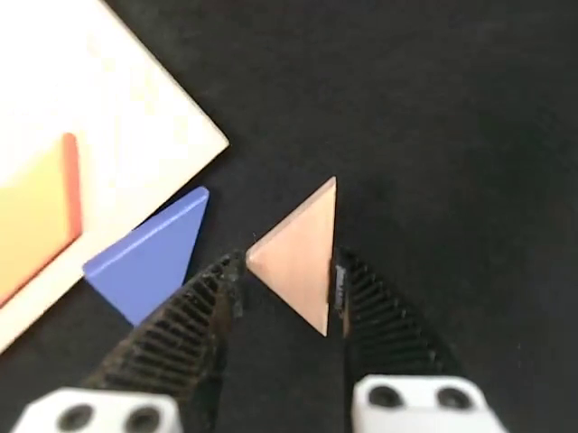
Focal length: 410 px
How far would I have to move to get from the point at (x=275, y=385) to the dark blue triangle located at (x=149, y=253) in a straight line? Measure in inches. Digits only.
3.3
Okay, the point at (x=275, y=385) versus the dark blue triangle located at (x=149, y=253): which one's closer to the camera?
dark blue triangle located at (x=149, y=253)
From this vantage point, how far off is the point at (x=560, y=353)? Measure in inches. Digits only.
7.7
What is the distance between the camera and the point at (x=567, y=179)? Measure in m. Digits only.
0.170
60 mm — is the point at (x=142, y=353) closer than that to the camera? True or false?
False.
